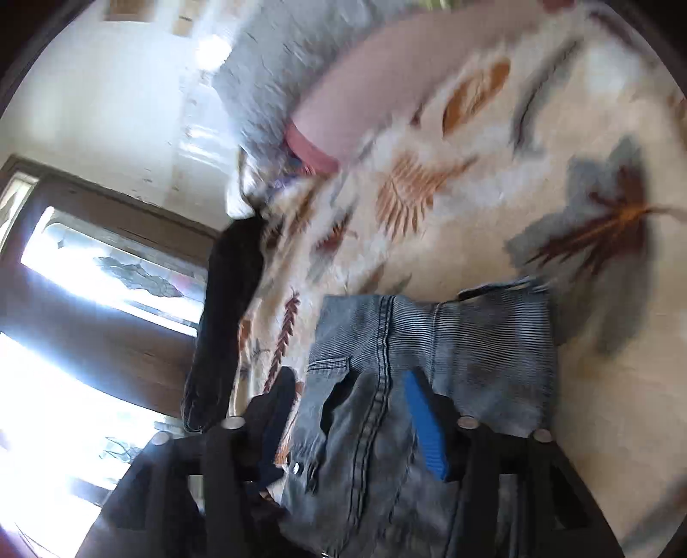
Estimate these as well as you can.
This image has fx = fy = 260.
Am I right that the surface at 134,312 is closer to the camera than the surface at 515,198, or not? No
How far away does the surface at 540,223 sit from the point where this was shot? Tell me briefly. Depth: 15.1cm.
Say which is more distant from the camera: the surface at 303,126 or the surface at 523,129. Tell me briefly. That's the surface at 303,126.
